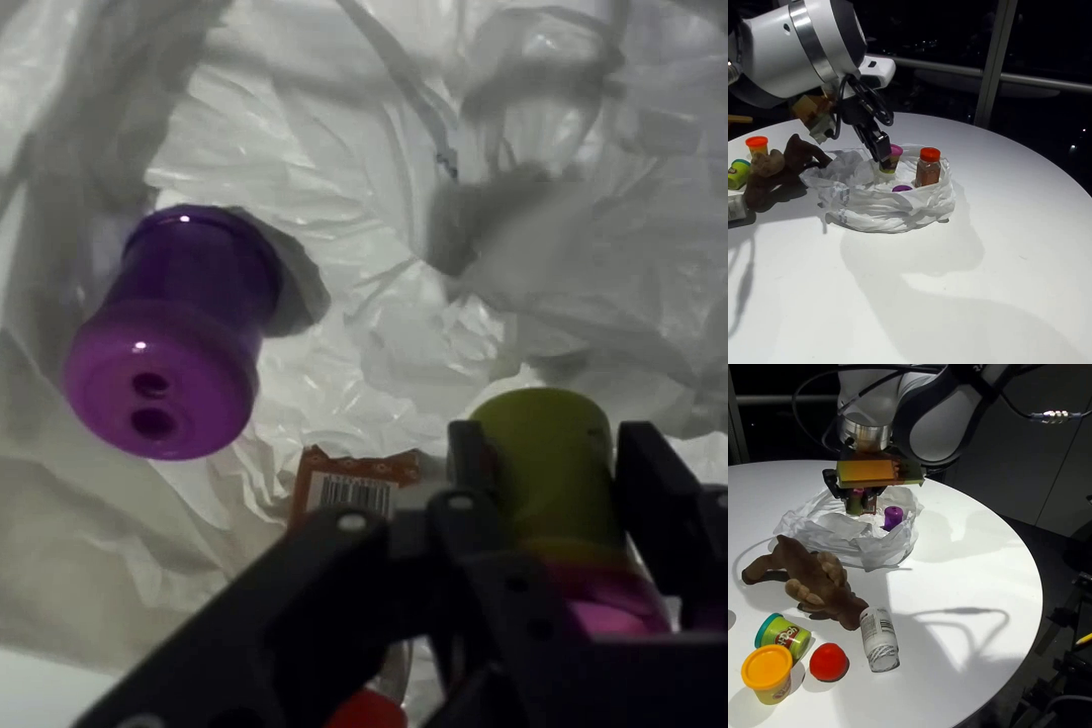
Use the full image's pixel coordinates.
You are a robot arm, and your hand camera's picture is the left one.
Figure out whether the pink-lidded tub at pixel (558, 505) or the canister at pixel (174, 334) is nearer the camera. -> The pink-lidded tub.
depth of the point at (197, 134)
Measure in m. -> 0.188 m.
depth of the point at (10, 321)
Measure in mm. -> 169 mm.
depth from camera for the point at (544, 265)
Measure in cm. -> 19.4 cm.
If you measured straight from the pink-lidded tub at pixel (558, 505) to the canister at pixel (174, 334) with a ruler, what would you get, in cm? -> 9.5 cm.
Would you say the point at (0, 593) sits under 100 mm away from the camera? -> No.
